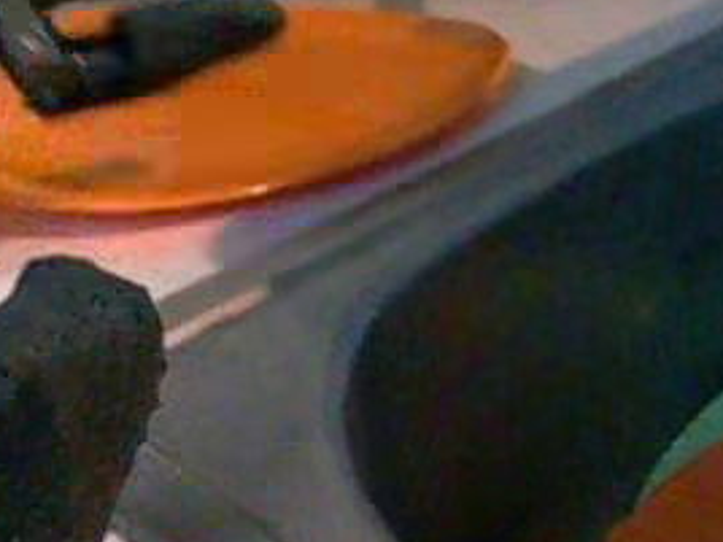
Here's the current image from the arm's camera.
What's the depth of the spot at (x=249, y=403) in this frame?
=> ~28.1 cm
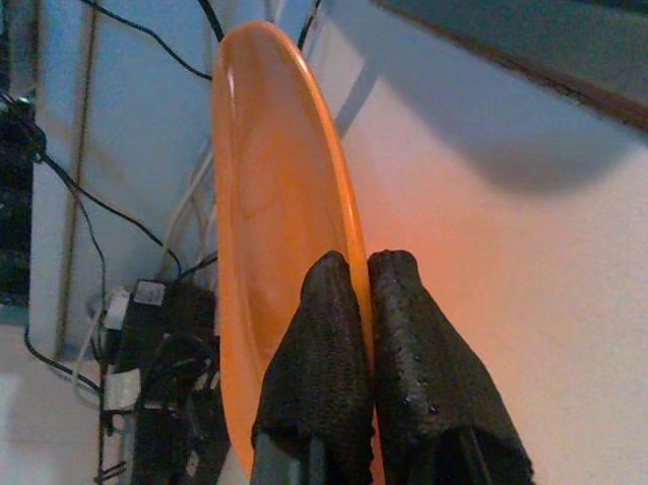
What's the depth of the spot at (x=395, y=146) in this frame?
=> ~19.0 cm
